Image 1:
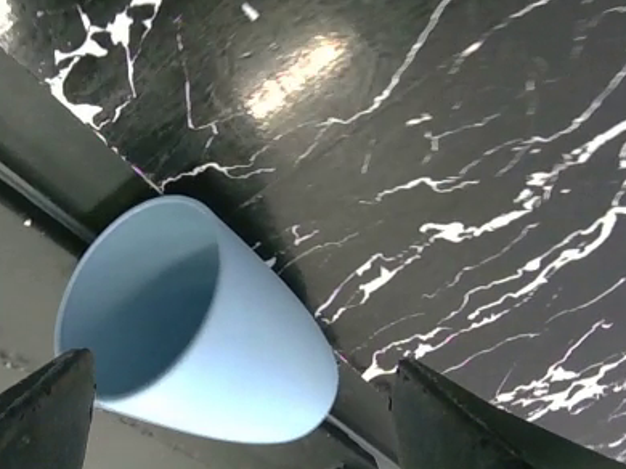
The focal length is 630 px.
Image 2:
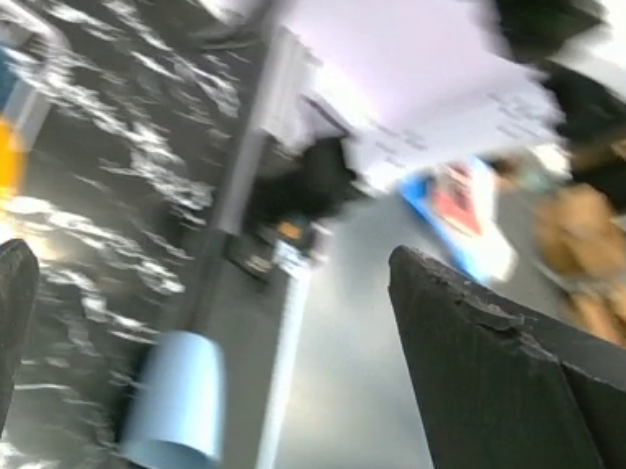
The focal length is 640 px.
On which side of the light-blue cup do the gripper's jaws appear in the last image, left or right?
right
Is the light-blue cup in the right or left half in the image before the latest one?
left
